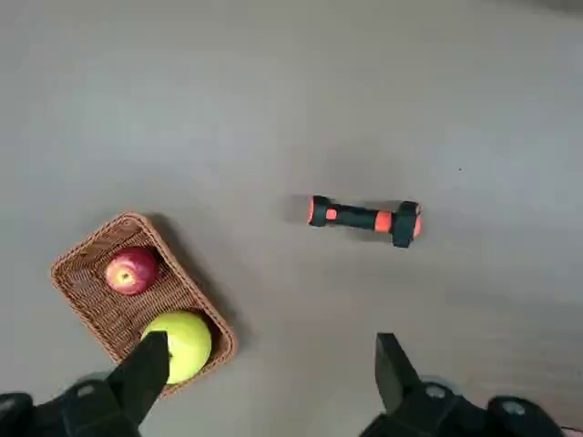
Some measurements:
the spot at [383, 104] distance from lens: 58.3 centimeters.
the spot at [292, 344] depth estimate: 64.3 centimeters.
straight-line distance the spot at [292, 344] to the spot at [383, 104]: 44.8 centimeters.
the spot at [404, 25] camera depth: 56.5 centimeters.
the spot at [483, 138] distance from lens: 58.6 centimeters.
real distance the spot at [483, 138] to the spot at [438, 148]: 7.5 centimeters.
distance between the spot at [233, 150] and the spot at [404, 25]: 34.3 centimeters.
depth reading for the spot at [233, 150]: 59.5 centimeters.
